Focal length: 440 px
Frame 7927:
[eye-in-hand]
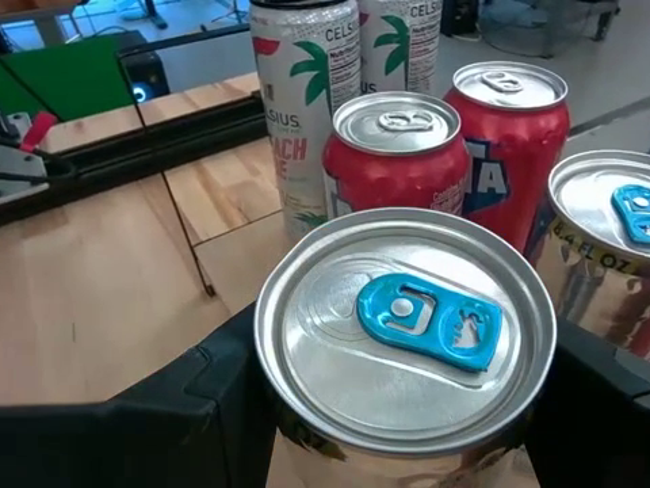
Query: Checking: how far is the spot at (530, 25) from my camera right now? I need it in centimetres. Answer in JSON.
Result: {"answer_cm": 311.6}
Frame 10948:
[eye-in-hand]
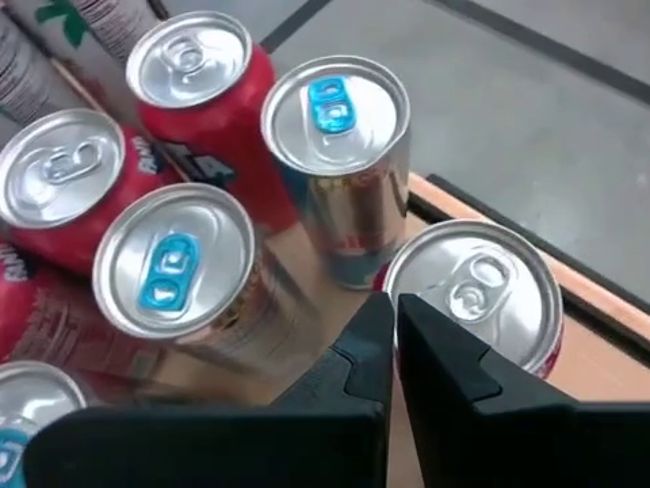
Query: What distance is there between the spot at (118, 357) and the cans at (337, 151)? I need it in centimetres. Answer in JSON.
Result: {"answer_cm": 16.3}
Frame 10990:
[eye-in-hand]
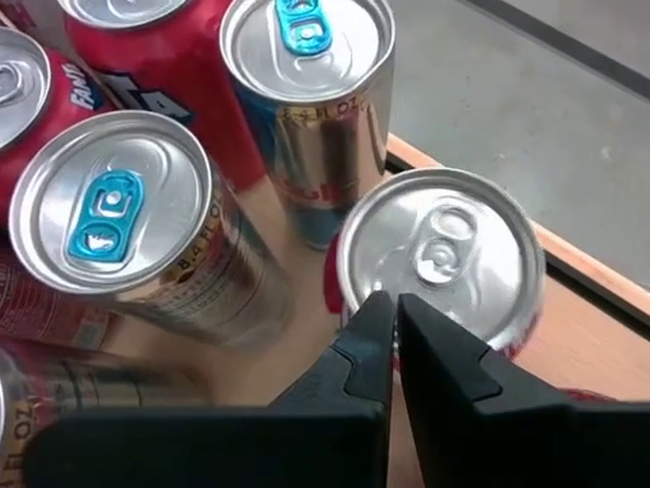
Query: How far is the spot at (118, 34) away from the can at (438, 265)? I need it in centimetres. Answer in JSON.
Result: {"answer_cm": 13.4}
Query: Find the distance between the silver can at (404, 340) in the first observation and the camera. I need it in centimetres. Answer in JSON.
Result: {"answer_cm": 7.1}
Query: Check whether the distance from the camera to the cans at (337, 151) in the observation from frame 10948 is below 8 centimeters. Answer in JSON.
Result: {"answer": false}
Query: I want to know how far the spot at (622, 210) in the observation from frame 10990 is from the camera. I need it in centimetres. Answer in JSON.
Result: {"answer_cm": 116.3}
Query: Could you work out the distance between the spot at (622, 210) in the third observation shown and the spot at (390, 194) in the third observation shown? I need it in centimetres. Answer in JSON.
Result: {"answer_cm": 132.4}
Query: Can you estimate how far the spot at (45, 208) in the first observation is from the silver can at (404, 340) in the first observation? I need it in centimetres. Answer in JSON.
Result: {"answer_cm": 46.6}
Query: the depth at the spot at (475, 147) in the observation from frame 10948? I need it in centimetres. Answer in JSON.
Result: {"answer_cm": 133.1}
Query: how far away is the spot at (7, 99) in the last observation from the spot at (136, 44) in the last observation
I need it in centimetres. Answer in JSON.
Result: {"answer_cm": 4.4}
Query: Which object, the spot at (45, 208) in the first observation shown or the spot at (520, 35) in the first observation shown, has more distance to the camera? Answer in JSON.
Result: {"answer": "spot at (520, 35) in the first observation shown"}
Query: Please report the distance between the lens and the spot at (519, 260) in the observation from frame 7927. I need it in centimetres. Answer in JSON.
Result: {"answer_cm": 8.2}
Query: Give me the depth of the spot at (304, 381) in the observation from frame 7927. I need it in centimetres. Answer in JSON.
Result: {"answer_cm": 7.1}
